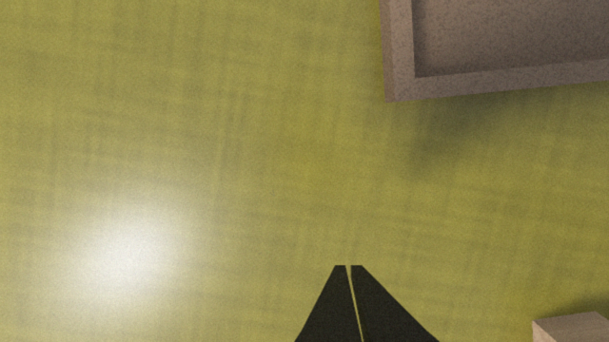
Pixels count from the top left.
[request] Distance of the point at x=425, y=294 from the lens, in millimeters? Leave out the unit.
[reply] 163
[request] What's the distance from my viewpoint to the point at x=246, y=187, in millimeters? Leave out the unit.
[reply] 154
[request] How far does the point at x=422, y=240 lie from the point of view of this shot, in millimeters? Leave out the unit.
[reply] 159
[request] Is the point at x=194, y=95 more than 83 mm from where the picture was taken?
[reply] yes
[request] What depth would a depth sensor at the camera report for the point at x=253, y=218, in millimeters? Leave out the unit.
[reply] 156
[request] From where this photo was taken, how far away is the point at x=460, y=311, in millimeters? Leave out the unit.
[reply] 165
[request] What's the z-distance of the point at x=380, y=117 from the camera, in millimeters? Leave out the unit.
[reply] 150
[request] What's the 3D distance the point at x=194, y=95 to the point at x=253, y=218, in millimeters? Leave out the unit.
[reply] 58
